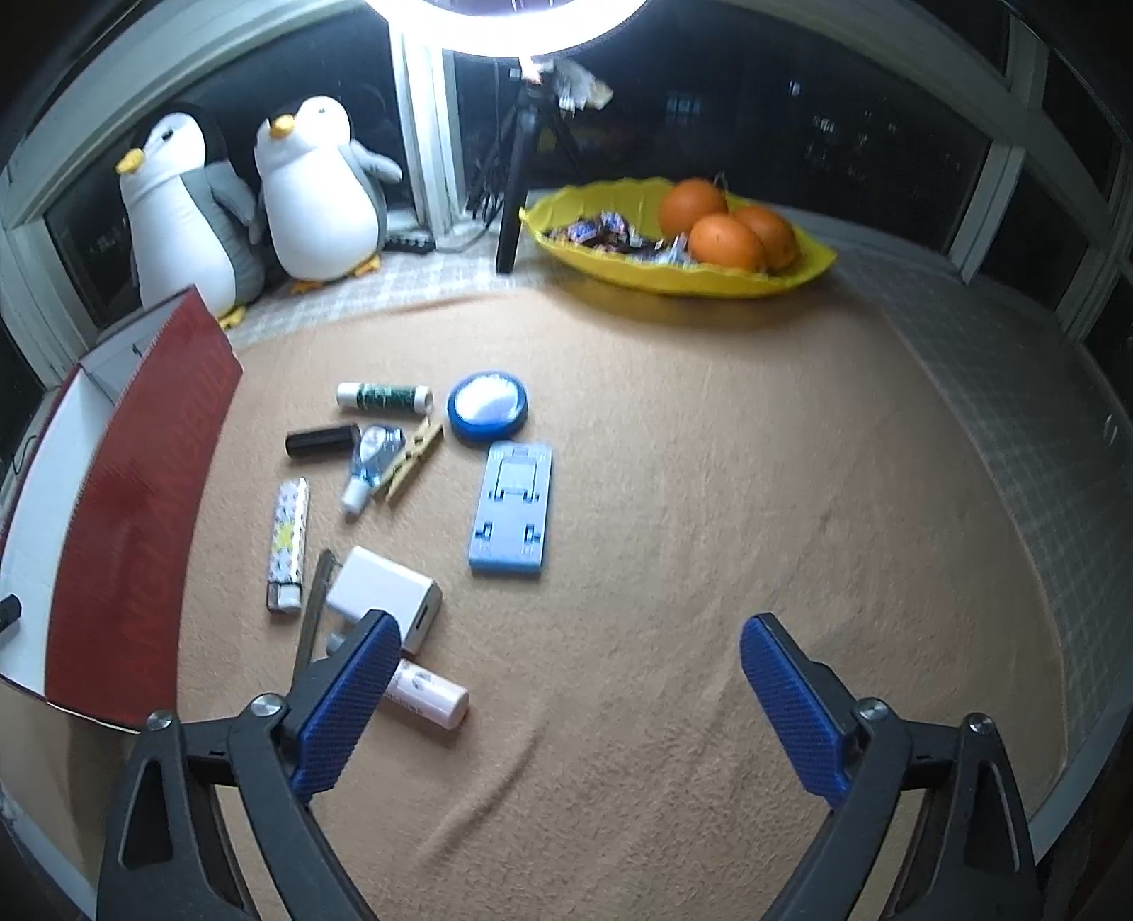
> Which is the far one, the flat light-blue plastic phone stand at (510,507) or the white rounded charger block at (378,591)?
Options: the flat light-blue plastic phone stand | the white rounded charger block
the flat light-blue plastic phone stand
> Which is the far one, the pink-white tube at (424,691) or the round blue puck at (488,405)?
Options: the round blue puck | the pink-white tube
the round blue puck
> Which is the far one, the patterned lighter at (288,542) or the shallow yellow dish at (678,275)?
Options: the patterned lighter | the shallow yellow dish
the shallow yellow dish
